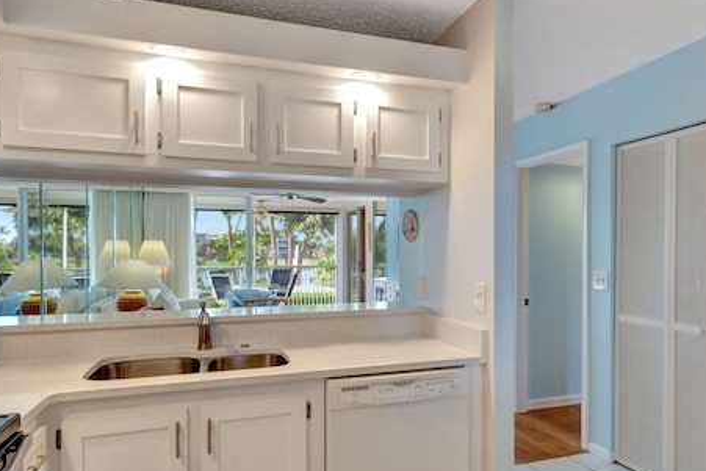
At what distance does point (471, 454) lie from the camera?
202cm

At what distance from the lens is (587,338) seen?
10.2 ft

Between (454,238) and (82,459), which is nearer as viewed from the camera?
(82,459)

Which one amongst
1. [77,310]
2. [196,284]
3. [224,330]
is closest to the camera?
[224,330]

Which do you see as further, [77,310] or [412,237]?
[77,310]

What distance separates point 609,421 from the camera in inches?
115

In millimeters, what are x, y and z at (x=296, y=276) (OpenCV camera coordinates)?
(-877, 654, 7455)

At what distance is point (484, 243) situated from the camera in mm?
2074

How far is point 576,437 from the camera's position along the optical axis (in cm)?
331

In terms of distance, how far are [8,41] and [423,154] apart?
68.8 inches

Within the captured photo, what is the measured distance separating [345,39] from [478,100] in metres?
0.67

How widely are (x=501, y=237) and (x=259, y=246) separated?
5.68 metres

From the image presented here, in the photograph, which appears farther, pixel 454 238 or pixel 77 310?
pixel 77 310

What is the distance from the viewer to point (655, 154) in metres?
2.70

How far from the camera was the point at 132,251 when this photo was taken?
605cm

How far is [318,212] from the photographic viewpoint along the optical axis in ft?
25.4

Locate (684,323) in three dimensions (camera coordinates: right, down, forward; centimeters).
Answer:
(185, 49, 248)

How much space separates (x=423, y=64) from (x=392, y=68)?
0.16 m

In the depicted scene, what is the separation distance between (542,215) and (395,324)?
214cm

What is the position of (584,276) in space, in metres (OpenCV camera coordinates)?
(1.62, 0.28, 3.15)

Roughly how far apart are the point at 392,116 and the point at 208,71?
33.4 inches

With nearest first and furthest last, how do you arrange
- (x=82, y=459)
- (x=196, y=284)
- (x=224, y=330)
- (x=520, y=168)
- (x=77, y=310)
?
1. (x=82, y=459)
2. (x=224, y=330)
3. (x=520, y=168)
4. (x=77, y=310)
5. (x=196, y=284)

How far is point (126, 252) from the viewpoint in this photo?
4964mm
